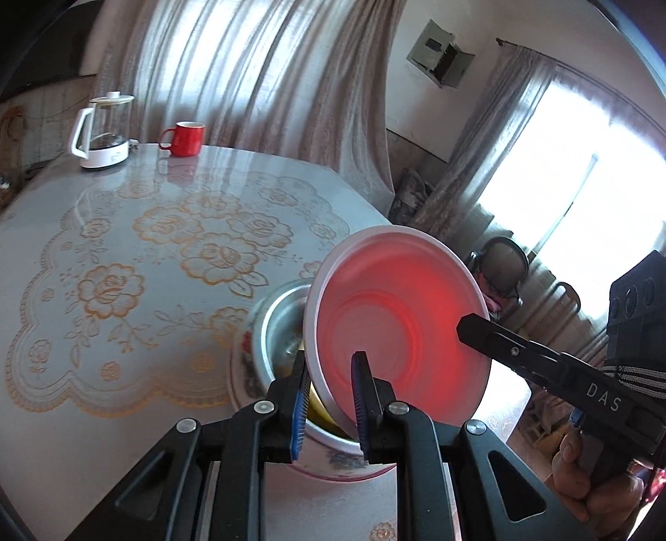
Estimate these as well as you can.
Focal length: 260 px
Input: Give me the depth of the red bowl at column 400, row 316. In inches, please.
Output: The red bowl at column 400, row 316 sits about 6.8 inches away.
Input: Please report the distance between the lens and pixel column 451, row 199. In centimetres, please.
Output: Approximately 211.8 centimetres.
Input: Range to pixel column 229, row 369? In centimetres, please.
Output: Approximately 21.6 centimetres.
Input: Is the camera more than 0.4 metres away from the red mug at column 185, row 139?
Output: yes
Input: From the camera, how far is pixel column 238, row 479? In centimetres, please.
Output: Maybe 4.6 centimetres.
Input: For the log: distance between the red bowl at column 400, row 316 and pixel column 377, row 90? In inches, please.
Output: Close to 77.3 inches.
